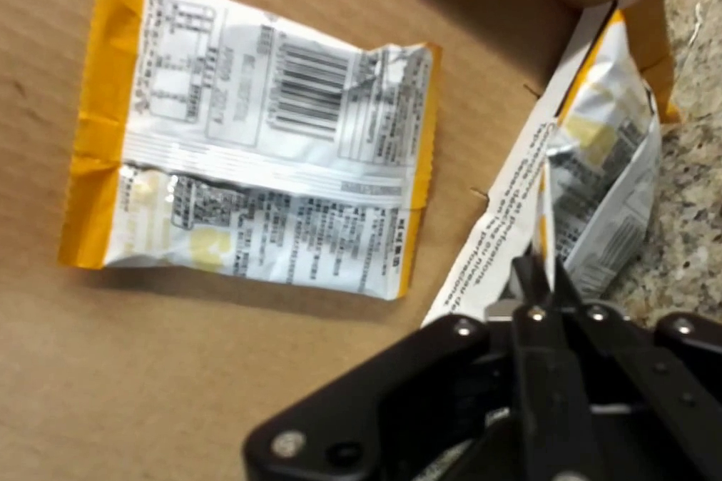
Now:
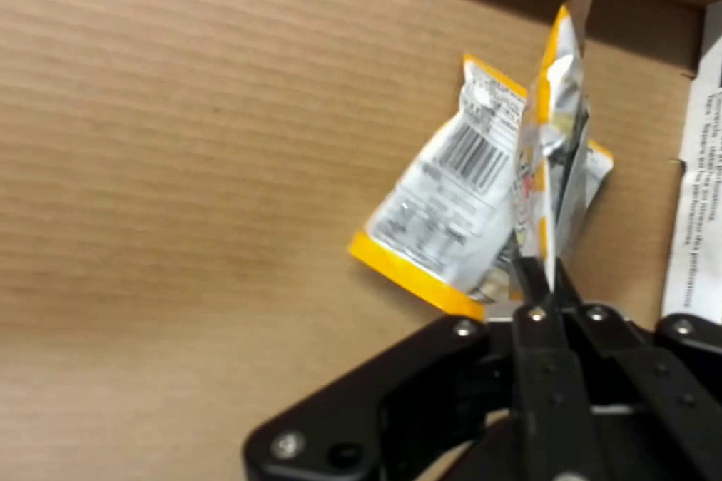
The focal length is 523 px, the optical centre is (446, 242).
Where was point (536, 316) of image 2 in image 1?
on the gripper
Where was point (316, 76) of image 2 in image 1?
out of view
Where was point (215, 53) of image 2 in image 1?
out of view
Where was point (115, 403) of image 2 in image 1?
out of view
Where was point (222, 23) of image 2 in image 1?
out of view
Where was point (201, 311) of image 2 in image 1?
out of view
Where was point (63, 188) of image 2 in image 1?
out of view
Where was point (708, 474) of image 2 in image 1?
on the gripper
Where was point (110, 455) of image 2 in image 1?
out of view
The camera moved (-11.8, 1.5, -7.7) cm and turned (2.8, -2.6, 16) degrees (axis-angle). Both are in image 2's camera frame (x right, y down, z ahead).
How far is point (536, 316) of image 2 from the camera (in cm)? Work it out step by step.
Match in image 1: it moves with the camera, so can't triangulate
Depth by eye ≈ 12.6 cm
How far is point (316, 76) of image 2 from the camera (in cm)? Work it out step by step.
Match in image 1: out of view, so can't triangulate
Depth by eye ≈ 21.8 cm
